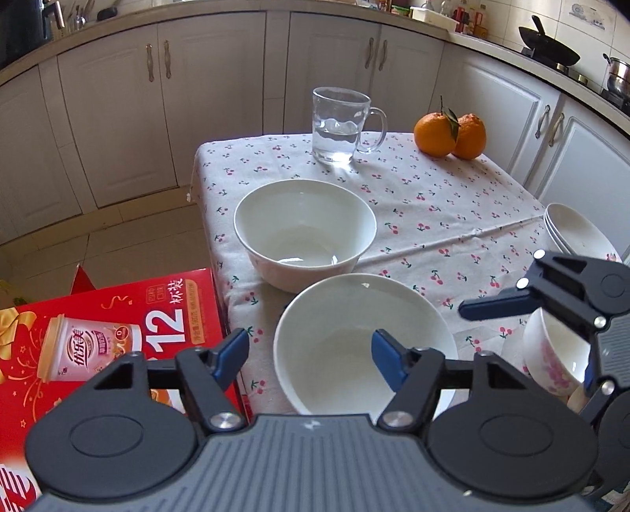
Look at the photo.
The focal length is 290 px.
| distance from camera to the spot at (396, 263) | 27.3 cm |
| the spot at (154, 227) observed depth | 106.3 cm |
| depth order the spot at (520, 58) vs the spot at (244, 294) - farther | the spot at (520, 58) |
| the spot at (339, 141) distance from viewpoint | 36.5 cm |
| lens-to-spot at (504, 95) distance | 82.0 cm |
| measured depth of the spot at (136, 124) | 81.6 cm |
